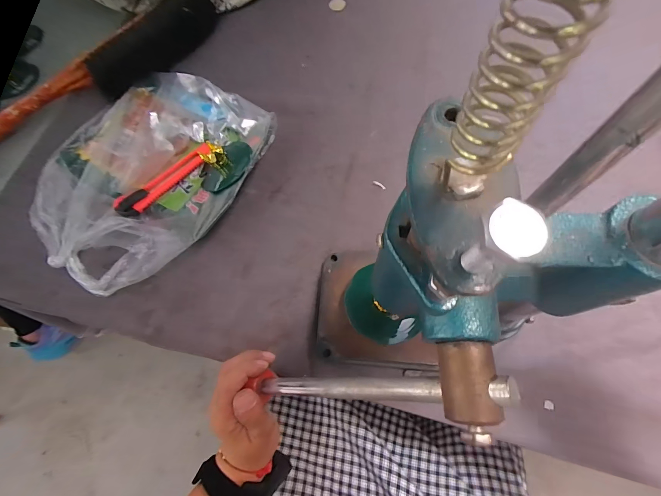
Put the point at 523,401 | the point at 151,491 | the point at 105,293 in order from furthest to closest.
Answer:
the point at 151,491 > the point at 105,293 > the point at 523,401

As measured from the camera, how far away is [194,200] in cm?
38.8

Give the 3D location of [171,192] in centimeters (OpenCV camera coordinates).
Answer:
(-19.4, -6.7, 39.7)

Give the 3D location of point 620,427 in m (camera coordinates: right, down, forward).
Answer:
(0.267, 0.165, 0.300)

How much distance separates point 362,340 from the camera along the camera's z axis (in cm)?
31.4

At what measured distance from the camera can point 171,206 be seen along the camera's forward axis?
0.385 m

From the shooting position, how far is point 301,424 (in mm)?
466

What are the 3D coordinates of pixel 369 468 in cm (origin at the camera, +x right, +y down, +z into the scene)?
(5.0, 28.9, 42.6)

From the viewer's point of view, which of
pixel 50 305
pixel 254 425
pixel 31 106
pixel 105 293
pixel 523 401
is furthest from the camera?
pixel 31 106

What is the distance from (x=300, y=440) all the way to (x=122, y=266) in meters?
0.323

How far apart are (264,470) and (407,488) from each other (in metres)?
0.196

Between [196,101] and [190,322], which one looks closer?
[190,322]

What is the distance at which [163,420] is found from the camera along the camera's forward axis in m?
1.158

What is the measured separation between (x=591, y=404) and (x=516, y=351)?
0.075 m

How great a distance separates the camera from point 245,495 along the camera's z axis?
30.9cm

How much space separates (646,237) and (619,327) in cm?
25.6

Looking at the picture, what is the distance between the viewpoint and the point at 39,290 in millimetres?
338

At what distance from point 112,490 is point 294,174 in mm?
1233

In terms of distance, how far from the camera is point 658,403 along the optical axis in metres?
0.303

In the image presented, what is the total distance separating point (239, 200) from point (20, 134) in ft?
1.088

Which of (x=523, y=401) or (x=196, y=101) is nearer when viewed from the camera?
(x=523, y=401)

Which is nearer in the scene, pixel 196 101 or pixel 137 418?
pixel 196 101

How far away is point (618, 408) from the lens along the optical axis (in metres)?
0.304
